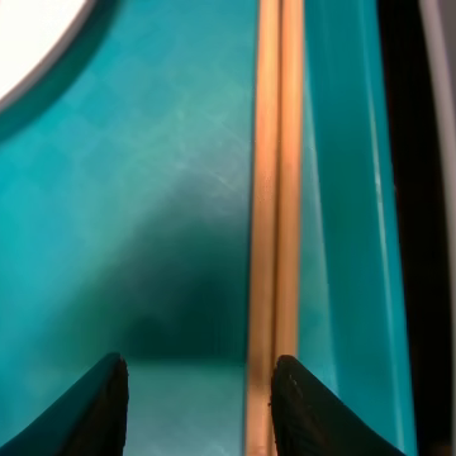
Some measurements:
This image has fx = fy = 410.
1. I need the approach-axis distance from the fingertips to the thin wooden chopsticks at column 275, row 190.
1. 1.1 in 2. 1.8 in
2
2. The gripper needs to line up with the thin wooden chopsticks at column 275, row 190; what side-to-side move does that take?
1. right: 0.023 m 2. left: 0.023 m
1
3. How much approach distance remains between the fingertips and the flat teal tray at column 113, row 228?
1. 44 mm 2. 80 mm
1
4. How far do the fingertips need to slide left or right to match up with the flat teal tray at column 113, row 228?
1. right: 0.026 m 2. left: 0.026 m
2
